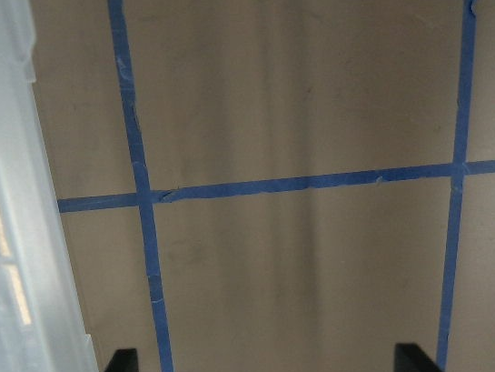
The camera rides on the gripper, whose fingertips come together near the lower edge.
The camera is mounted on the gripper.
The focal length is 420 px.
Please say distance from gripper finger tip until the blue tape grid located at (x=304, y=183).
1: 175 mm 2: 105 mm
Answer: 1
